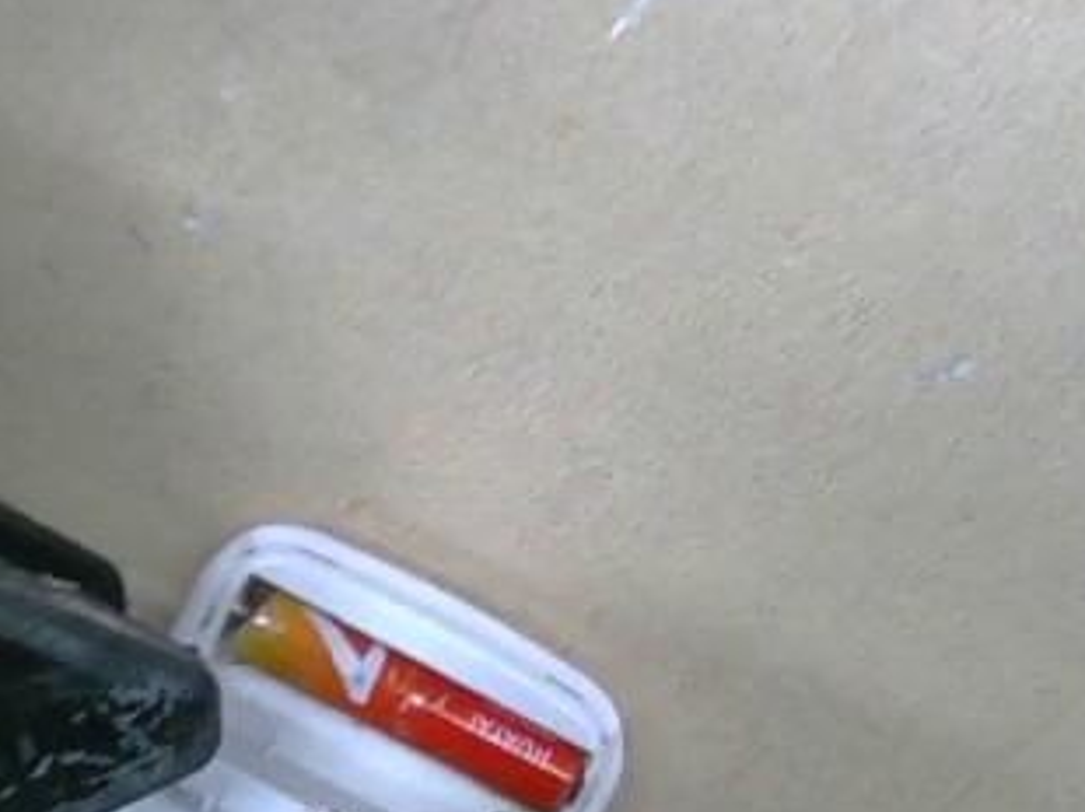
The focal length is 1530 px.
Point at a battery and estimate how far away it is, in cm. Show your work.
Location: (358, 673)
Endpoints: (247, 617), (576, 789)
Apparent size = sqrt((576 - 247)^2 + (789 - 617)^2) = 371 px
Actual size ≈ 4.3 cm
Distance = focal length * actual size / apparent size = 1530 * 4.3 / 371 = 17.7 cm
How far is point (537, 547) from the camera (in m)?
0.186
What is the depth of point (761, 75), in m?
0.175
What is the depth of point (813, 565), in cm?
18.5
